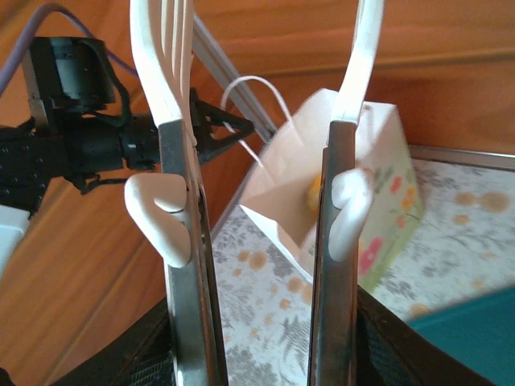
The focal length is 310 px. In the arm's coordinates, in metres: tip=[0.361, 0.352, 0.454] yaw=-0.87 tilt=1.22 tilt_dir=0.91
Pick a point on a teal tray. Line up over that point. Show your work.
Teal tray: at (475, 331)
Going straight down, the gripper lands at: (265, 300)
Offset right in the image ≈ 0.076 m
Offset up in the image ≈ 0.089 m, after correcting for the viewing angle (in raw pixels, the point is below the landing spot)
Image right, in the arm's axes = (cos(yaw), sin(yaw)) = (cos(-0.87), sin(-0.87)) = (0.645, -0.764)
Image up, in the arm's axes = (-sin(yaw), cos(yaw)) = (0.764, 0.645)
Move = offset right × image right + offset up × image up = 0.076 × (0.645, -0.764) + 0.089 × (0.764, 0.645) = (0.117, -0.001) m
Target = tip + move = (0.361, 0.352) + (0.117, -0.001) = (0.478, 0.351) m
Length of the move = √(0.117² + (-0.001)²) = 0.117 m
Lined up before the move (within 0.02 m)? 0.117 ≥ 0.02, so no
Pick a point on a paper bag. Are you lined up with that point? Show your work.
Paper bag: at (274, 201)
Going straight down, the gripper lands at: (265, 300)
Offset right in the image ≈ -0.106 m, after correcting for the viewing angle (in raw pixels, the point is right of the landing spot)
Offset up in the image ≈ 0.239 m
Image right, in the arm's axes = (cos(yaw), sin(yaw)) = (cos(-0.87), sin(-0.87)) = (0.645, -0.764)
Image up, in the arm's axes = (-sin(yaw), cos(yaw)) = (0.764, 0.645)
Move = offset right × image right + offset up × image up = -0.106 × (0.645, -0.764) + 0.239 × (0.764, 0.645) = (0.114, 0.235) m
Target = tip + move = (0.361, 0.352) + (0.114, 0.235) = (0.475, 0.587) m
Length of the move = √(0.114² + 0.235²) = 0.261 m
Lined up (within 0.02 m)? 0.261 ≥ 0.02, so no
